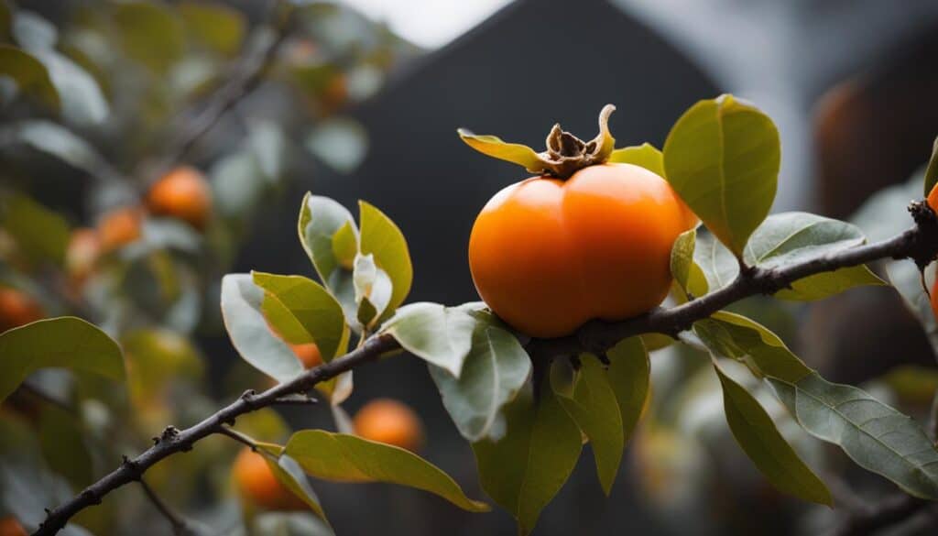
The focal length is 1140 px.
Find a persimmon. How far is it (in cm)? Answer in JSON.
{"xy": [577, 240], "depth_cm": 37.1}
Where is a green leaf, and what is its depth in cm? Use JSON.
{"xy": [373, 464], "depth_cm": 40.5}
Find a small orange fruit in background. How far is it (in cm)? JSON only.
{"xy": [389, 424], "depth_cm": 88.4}
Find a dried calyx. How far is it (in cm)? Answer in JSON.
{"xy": [556, 151], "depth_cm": 40.1}
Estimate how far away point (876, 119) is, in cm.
90.7
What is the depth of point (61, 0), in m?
0.99
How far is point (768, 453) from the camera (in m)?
0.39
